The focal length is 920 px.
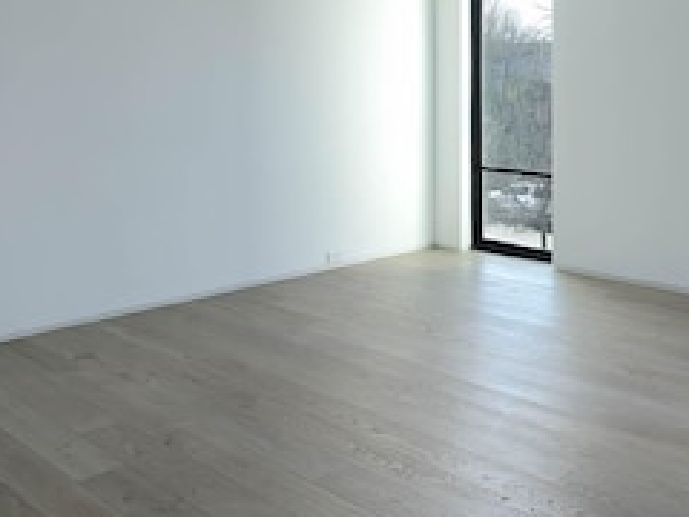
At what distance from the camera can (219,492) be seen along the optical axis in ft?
10.7

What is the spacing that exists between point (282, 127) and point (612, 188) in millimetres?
2186

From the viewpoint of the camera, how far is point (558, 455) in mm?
3416

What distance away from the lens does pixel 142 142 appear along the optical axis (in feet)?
17.7

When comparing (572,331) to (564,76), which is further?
(564,76)

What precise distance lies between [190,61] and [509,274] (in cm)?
248

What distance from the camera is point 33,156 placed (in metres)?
5.00

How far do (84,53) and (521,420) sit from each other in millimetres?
3049

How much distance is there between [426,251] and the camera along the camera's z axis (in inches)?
276

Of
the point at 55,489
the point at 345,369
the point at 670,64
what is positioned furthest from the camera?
the point at 670,64

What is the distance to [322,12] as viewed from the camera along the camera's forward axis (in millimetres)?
6082

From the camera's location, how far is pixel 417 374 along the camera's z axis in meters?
4.32

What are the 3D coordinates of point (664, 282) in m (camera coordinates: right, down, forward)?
(2.01, 0.15, 5.68)

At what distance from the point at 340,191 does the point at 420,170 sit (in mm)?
813

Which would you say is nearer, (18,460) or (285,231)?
(18,460)

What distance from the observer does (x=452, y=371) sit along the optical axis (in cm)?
434

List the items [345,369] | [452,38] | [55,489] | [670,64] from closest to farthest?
[55,489], [345,369], [670,64], [452,38]

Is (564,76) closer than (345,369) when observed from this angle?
No

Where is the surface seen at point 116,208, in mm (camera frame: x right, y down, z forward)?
(-1262, -305, 5365)

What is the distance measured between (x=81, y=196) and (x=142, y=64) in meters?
0.81

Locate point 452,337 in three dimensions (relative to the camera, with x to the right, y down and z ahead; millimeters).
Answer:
(570, 394, 4849)

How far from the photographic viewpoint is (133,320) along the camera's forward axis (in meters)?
5.36

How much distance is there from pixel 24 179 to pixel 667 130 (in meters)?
3.69
